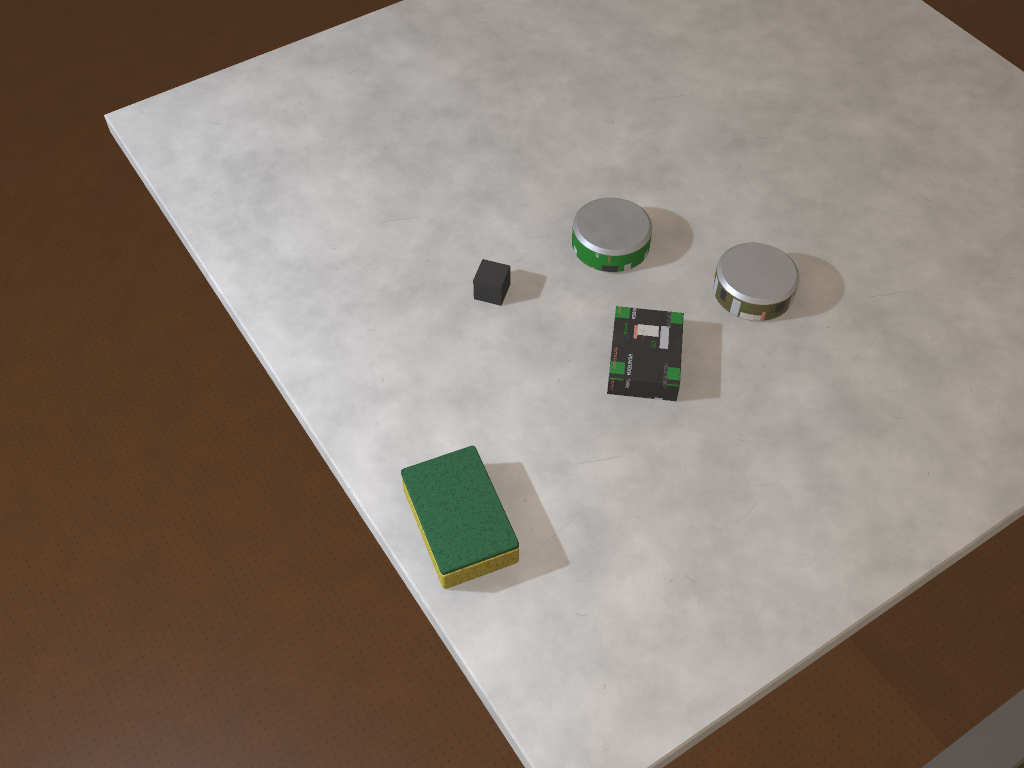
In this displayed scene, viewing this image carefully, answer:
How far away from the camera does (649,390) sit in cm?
107.7

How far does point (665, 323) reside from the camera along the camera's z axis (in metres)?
1.107

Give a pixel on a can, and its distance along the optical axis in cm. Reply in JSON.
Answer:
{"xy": [611, 234], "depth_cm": 116.9}

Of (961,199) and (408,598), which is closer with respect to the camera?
(961,199)

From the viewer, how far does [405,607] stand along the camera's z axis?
1.830 metres

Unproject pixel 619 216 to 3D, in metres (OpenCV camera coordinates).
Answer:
(0.115, -0.179, 1.185)

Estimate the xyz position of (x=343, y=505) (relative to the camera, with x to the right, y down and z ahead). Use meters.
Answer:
(-0.296, 0.213, 1.942)

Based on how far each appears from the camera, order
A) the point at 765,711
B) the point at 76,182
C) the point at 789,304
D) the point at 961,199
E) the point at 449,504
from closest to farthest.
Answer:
the point at 449,504 → the point at 789,304 → the point at 961,199 → the point at 765,711 → the point at 76,182

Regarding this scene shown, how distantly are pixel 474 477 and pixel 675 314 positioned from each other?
27.8cm

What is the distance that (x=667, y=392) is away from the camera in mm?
1076

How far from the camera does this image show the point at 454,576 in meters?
0.954

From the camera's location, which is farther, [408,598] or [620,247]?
[408,598]

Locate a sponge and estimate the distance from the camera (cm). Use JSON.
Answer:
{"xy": [460, 516], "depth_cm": 97.2}

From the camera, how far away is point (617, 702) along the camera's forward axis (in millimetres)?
911

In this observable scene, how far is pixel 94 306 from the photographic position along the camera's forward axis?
7.236 feet

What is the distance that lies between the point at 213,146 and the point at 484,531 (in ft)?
2.034

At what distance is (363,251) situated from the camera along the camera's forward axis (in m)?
1.202

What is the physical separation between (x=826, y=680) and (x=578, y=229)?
96.5cm

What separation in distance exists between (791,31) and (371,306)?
0.685 meters
